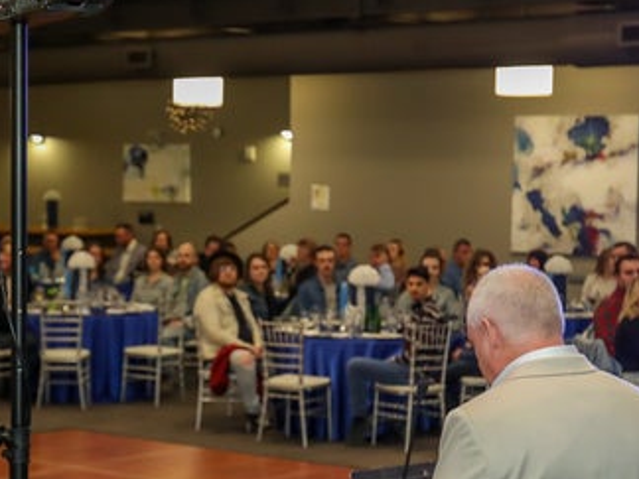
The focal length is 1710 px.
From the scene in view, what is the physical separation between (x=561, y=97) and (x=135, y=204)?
7.51 meters

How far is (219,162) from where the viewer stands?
22.2 m

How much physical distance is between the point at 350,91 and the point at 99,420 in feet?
24.4

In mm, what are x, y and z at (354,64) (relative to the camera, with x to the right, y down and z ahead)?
(279, -1451, 14374)

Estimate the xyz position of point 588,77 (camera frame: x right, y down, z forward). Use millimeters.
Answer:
(2615, -1571, 17143)

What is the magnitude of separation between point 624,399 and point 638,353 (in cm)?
599

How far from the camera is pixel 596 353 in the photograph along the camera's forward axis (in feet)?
23.8

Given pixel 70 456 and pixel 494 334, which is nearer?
pixel 494 334

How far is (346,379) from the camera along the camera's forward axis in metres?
11.7

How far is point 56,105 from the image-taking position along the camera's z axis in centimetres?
2399

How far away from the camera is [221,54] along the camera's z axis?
15195 millimetres

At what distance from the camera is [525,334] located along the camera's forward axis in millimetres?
3064

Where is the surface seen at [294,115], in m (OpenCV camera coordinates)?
(-0.28, -1.40, 19.51)

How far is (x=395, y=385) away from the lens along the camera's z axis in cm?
1138

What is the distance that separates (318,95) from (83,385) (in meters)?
6.98

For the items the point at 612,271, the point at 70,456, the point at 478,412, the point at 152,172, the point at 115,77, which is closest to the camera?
the point at 478,412

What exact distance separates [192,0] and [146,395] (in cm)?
358

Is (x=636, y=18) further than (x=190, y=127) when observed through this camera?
No

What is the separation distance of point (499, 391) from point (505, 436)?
0.31ft

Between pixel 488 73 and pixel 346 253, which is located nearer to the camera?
pixel 346 253

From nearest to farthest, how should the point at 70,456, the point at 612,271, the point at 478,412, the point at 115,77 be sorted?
1. the point at 478,412
2. the point at 70,456
3. the point at 612,271
4. the point at 115,77

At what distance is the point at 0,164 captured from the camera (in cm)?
2458

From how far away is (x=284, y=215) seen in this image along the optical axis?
19720mm
